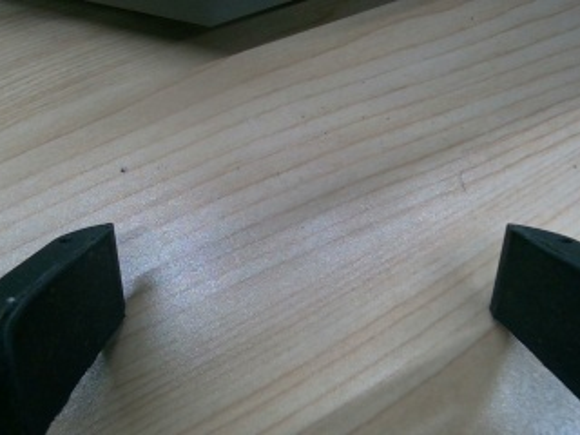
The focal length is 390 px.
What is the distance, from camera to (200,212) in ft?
0.387

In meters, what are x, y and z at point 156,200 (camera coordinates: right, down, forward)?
(-0.041, -0.005, 0.119)

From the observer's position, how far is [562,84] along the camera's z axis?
5.85 inches

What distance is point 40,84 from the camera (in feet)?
0.440

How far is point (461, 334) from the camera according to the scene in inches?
4.33

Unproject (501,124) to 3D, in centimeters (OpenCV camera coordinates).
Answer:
(7.3, -3.2, 14.0)

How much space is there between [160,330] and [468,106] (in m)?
0.125

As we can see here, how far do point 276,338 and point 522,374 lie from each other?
2.40 inches

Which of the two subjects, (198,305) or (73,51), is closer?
(198,305)

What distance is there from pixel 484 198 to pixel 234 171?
80 millimetres

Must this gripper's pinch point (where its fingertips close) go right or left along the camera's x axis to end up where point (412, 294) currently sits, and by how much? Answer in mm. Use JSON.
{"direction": "right", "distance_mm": 31}

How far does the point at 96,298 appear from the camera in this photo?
0.246ft

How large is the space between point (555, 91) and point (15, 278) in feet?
0.572

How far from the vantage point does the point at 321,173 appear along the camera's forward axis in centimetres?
12.7

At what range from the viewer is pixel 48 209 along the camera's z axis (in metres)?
0.111

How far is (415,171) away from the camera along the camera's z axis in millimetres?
130

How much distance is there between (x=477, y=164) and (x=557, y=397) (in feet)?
0.233

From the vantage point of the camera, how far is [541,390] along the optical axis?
0.307ft

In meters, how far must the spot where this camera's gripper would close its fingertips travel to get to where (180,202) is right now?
0.039

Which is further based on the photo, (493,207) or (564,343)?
(493,207)

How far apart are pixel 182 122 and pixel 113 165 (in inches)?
1.06

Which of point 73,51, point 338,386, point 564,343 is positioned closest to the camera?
point 564,343

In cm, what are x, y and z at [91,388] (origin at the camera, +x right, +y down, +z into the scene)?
(-4.2, 3.6, 8.1)

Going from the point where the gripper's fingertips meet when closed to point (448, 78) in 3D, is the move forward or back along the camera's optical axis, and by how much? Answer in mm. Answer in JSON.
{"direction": "forward", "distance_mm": 33}

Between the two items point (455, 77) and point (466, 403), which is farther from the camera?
point (455, 77)

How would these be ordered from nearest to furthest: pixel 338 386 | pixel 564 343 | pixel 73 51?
pixel 564 343
pixel 338 386
pixel 73 51

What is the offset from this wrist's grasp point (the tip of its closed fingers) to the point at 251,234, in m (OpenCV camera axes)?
(-0.015, -0.002, 0.003)
